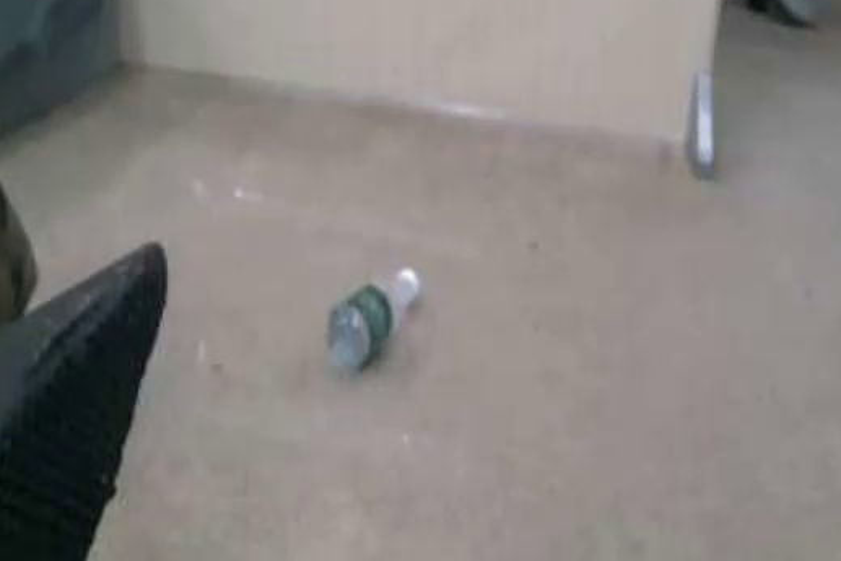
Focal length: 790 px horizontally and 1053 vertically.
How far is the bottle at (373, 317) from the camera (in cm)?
98.4
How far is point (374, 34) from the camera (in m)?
1.660
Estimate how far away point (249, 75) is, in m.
1.766
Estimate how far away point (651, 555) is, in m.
0.739
